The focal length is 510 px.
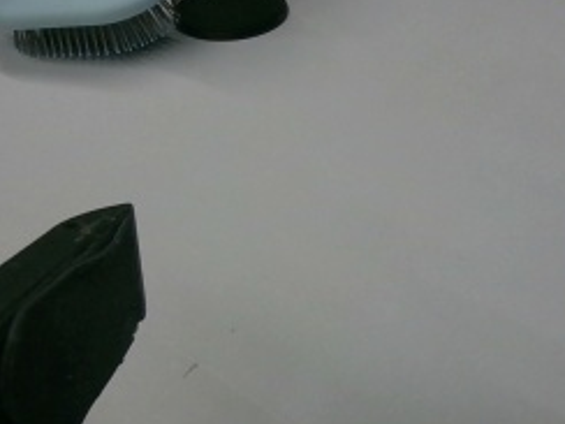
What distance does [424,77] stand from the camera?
294 mm

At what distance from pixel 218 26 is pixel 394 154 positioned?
16.4cm

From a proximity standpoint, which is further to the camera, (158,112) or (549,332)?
(158,112)

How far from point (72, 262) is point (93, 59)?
0.30 metres

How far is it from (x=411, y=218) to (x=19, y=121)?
22.0 centimetres

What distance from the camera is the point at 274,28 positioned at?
0.35m

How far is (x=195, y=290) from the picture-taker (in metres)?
0.20

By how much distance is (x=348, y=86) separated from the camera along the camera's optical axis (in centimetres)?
29.2

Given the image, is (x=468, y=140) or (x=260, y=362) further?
(x=468, y=140)

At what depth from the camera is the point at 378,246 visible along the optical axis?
8.16 inches

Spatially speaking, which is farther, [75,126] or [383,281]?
[75,126]

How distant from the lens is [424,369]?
16.8cm

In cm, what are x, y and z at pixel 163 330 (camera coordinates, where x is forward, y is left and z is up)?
(19.0, 4.2, -4.3)

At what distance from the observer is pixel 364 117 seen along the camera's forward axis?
270mm

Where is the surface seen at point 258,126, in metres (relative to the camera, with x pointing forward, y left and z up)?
(0.272, 0.012, 0.046)

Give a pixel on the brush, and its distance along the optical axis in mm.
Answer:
(47,3), 309 mm

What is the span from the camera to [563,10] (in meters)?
0.34

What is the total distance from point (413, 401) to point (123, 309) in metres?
0.12
